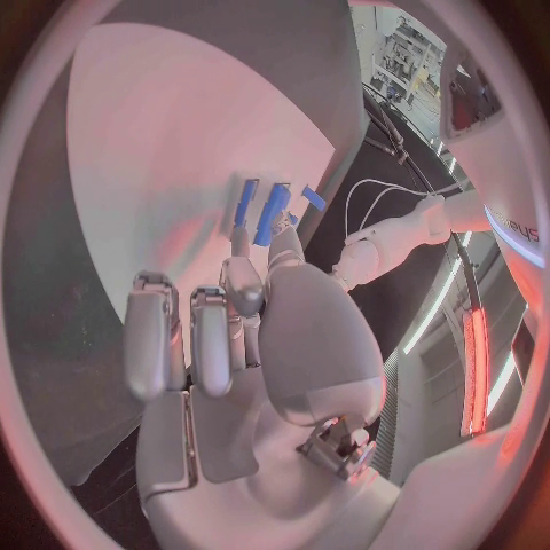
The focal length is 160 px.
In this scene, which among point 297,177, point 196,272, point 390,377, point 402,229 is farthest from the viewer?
point 390,377

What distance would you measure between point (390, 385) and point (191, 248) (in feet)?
7.256

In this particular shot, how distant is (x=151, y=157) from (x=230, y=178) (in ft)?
0.221

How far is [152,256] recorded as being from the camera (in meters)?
0.093

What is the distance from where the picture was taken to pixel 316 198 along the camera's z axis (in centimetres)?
24.2

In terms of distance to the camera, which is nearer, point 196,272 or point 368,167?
point 196,272

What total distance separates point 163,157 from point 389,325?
130.3 cm

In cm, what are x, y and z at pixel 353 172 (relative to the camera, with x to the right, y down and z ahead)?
(40.4, -39.3, 62.1)

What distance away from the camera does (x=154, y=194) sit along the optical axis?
0.232 ft

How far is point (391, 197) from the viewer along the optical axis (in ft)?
1.909

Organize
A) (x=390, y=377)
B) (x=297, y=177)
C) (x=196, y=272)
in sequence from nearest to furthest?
(x=196, y=272) → (x=297, y=177) → (x=390, y=377)

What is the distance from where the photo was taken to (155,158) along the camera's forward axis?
6.0cm

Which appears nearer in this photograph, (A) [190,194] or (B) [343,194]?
(A) [190,194]

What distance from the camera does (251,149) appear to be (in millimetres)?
115

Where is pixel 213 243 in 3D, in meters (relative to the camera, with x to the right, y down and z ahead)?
(-0.056, -0.025, 0.149)

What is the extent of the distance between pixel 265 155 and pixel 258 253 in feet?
0.484

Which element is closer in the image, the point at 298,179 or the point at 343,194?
the point at 298,179

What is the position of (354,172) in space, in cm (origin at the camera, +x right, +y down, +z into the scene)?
(40.8, -39.2, 61.8)

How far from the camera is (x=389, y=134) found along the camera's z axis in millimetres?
497

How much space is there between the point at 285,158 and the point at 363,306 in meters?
1.040

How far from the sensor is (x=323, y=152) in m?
0.245

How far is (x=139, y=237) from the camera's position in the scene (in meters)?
0.076
